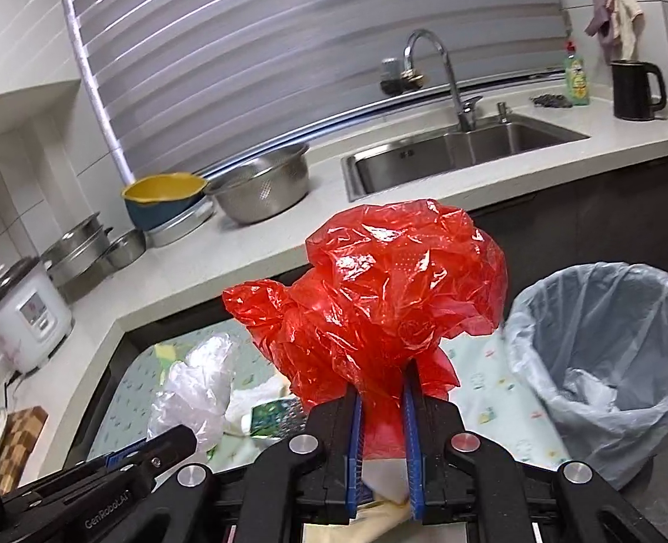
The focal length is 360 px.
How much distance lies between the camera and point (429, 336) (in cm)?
10.4

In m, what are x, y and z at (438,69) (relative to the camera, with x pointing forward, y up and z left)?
(1.032, 0.671, -0.323)

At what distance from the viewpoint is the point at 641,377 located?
0.38 m

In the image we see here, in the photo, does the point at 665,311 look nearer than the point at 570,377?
Yes

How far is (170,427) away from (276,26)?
114.8 cm

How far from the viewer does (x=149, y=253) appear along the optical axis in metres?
1.03

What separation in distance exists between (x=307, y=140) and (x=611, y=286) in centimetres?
98.0

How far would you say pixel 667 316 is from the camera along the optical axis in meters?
0.32

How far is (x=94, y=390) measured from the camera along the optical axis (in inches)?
22.16

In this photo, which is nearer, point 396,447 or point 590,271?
point 396,447

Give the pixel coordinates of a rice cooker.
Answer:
(26,312)

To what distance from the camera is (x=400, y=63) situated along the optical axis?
30.41 inches

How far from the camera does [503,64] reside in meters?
1.01

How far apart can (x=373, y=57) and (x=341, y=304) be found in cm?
114.0

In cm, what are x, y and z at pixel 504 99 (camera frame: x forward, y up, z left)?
(101.5, 58.1, -54.5)

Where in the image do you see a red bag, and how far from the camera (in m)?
(394, 293), 0.106 m

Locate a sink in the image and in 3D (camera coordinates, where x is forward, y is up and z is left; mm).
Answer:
(457, 153), at (1020, 362, -366)

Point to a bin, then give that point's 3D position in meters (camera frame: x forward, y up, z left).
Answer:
[610, 352], at (0.434, -0.125, -0.423)

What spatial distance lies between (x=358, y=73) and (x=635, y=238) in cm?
93.7

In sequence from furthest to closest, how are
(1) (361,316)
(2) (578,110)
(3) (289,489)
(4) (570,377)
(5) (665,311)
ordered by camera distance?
(2) (578,110) → (4) (570,377) → (5) (665,311) → (1) (361,316) → (3) (289,489)

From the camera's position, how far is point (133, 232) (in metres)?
1.07
